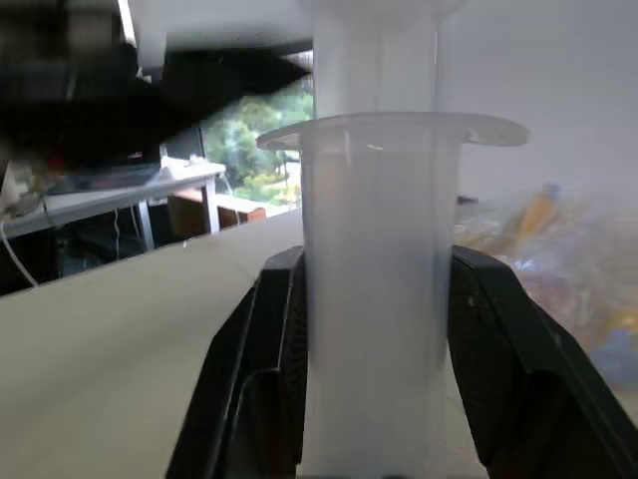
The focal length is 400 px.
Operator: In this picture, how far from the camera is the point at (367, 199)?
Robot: Approx. 3.1 in
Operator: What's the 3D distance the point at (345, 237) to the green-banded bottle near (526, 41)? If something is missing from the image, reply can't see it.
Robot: can't see it
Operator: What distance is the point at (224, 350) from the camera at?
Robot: Approx. 2.5 in
